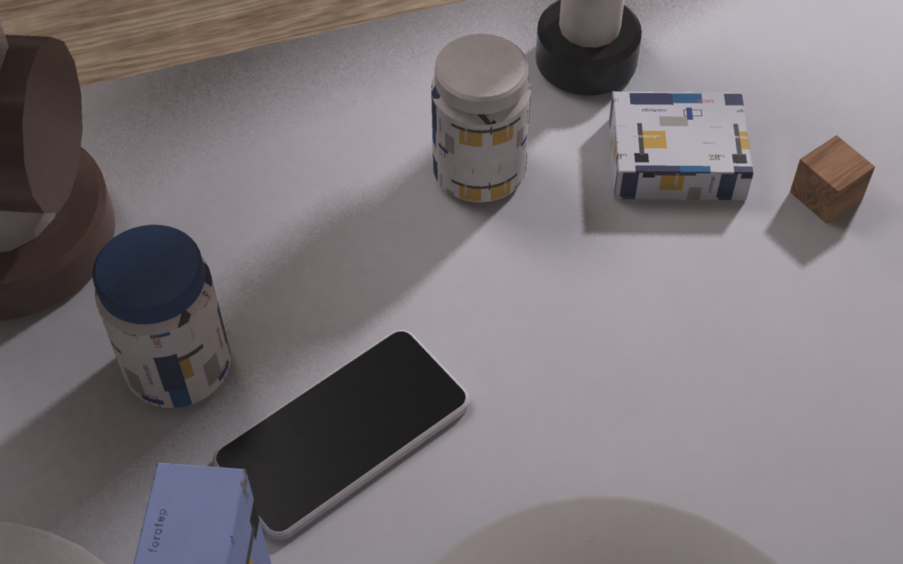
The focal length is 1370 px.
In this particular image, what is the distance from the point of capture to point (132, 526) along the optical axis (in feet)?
2.512

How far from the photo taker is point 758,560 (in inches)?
28.64

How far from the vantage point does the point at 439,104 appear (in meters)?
0.837

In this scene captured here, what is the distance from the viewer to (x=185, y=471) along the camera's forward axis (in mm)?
603

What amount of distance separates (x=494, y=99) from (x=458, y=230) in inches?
4.08

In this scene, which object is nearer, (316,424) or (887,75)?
(316,424)

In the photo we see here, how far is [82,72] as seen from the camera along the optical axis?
6.569 feet

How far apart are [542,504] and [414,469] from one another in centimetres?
8.2

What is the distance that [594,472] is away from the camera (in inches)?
30.84

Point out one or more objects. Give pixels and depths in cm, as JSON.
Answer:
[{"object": "phone", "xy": [343, 431], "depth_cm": 79.0}]

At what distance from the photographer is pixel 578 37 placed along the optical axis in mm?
925

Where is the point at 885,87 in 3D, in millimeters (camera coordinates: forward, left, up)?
(955, -302, 135)

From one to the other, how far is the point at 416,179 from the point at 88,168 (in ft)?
0.690

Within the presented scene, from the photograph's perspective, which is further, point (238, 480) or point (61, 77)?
point (61, 77)

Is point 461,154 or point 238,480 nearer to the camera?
point 238,480

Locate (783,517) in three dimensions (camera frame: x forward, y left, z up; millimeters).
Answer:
(767, -185, -132)

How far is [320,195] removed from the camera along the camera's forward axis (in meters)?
0.901

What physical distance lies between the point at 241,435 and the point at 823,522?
33.2 centimetres
